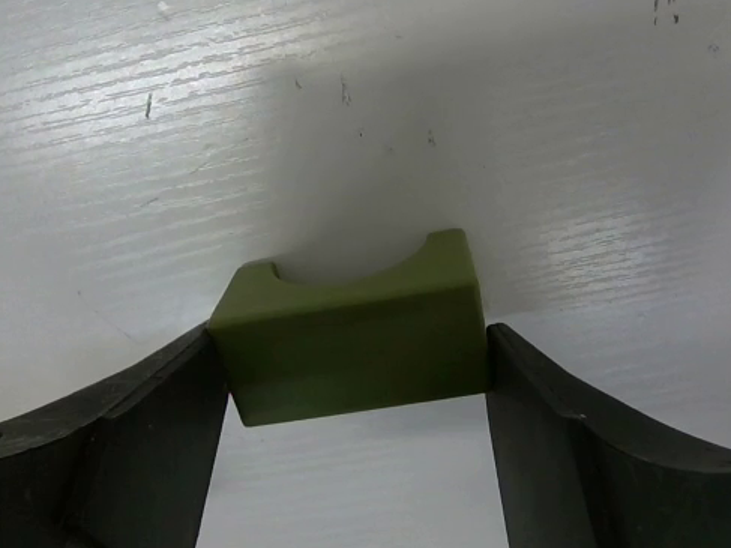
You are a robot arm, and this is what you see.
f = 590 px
Input: Estimate the camera's range to point (530, 113). Measure in cm.
Output: 13.4 centimetres.
Input: Estimate the camera's range to point (460, 83). Measure in cm.
Output: 13.2 centimetres.
Input: Estimate the camera's range to point (251, 114). Measure in cm.
Output: 13.8 centimetres.
Input: Estimate the camera's range to point (487, 389). Measure in cm.
Output: 13.6 centimetres.
Input: Estimate the camera's range to point (377, 60). Measure in cm.
Output: 13.1 centimetres.
